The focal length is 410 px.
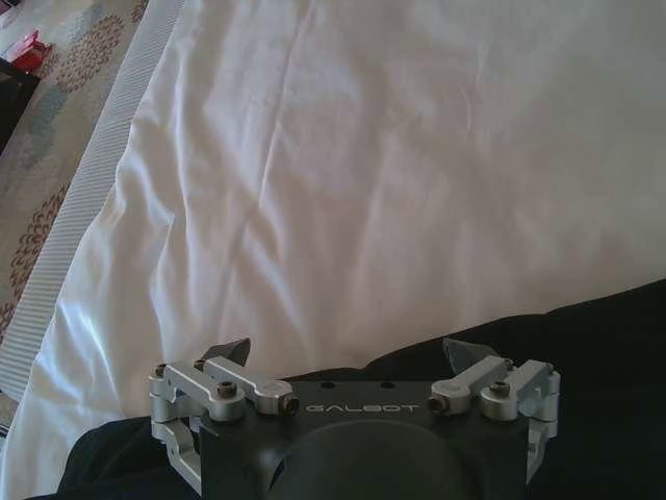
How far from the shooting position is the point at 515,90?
295 mm

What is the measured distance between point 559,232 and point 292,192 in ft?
0.66

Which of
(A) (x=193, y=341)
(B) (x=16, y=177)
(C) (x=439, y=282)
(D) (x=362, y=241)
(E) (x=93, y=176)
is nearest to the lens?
(C) (x=439, y=282)

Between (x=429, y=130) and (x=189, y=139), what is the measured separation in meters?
0.27

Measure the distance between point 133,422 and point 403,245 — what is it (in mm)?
255

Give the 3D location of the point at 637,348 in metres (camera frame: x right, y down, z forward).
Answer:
(0.152, 0.047, 0.198)

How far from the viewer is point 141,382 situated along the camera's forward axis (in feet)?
1.19

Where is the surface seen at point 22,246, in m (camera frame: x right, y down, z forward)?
(-1.434, -0.032, 1.890)

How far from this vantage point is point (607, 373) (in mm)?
201

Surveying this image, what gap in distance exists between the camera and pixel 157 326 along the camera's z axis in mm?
373

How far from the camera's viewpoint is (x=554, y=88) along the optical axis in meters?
0.28

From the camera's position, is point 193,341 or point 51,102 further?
point 51,102

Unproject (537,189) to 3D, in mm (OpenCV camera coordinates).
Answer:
(136, -42, 264)

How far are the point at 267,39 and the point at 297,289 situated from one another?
0.30 metres

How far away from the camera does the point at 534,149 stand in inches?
10.83

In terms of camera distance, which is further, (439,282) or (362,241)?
(362,241)

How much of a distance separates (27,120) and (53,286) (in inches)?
88.01

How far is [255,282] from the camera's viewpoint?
1.052ft

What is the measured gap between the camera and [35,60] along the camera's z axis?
2.66 m

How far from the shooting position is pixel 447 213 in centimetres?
28.2

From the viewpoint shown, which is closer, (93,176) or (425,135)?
(425,135)

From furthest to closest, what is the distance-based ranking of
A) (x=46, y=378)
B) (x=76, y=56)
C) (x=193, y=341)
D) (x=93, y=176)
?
(x=76, y=56)
(x=93, y=176)
(x=46, y=378)
(x=193, y=341)

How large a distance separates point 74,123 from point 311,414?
98.20 inches
